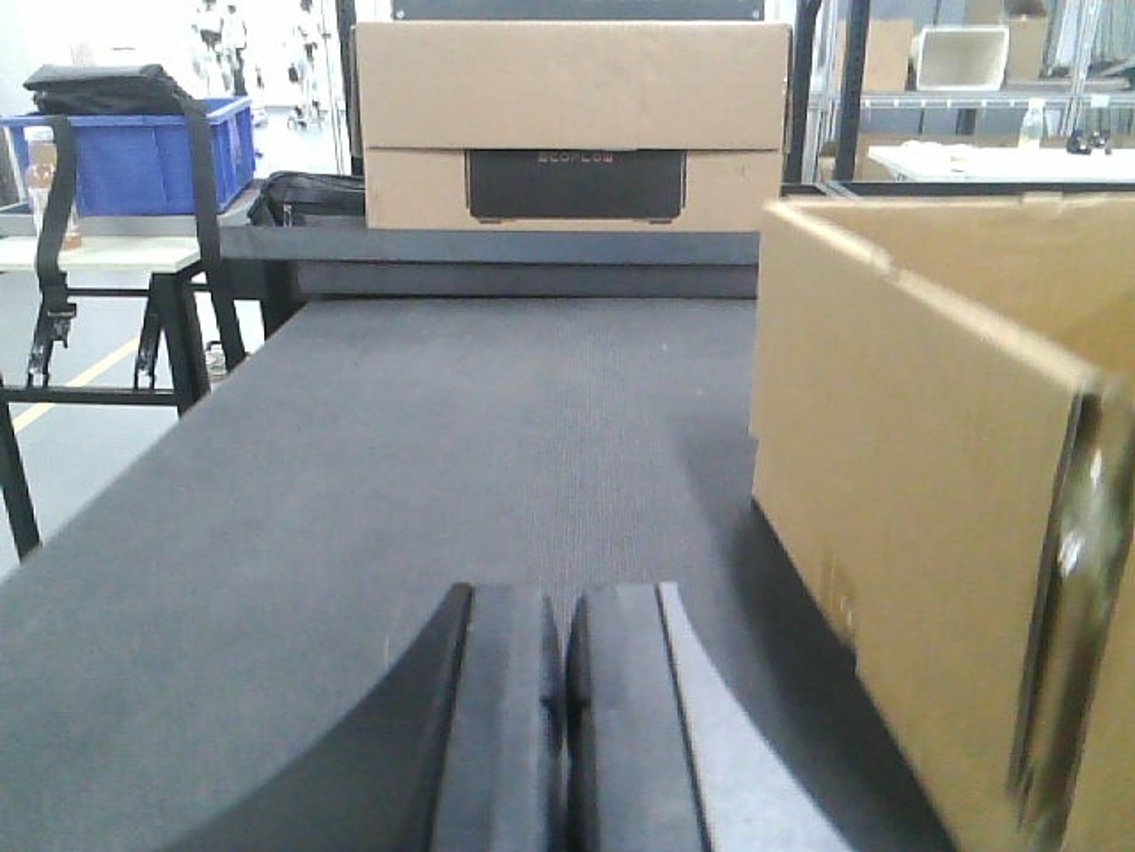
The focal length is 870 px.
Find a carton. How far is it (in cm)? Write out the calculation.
Location: (506, 125)
Edges: (362, 126), (782, 126)
Size in pixels = 782 - 362 = 420 px
Actual size ~ 47.4 cm
Depth = focal length * actual size / size in pixels = 870 * 47.4 / 420 = 98.2 cm
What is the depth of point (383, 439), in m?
0.687
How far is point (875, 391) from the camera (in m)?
0.365
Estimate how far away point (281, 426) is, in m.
0.713
